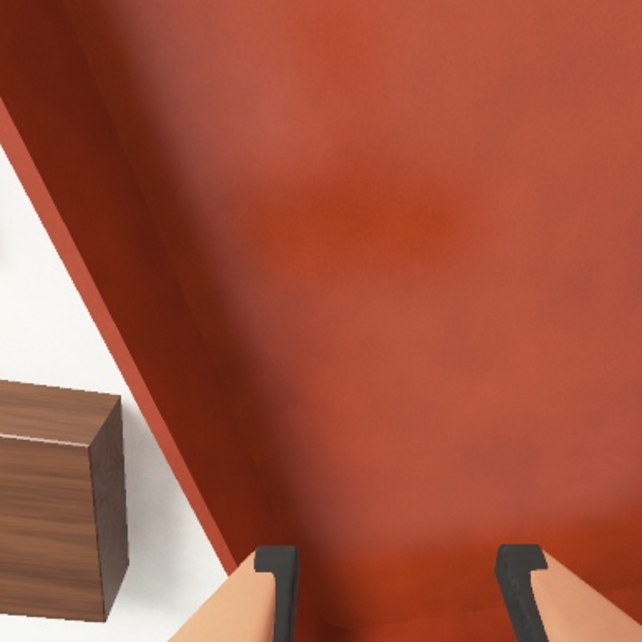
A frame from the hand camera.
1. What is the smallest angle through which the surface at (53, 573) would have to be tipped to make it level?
~0 degrees.
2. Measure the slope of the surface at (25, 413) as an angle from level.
~90 degrees.
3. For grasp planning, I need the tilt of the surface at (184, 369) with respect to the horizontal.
~90 degrees.
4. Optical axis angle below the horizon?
~64 degrees.
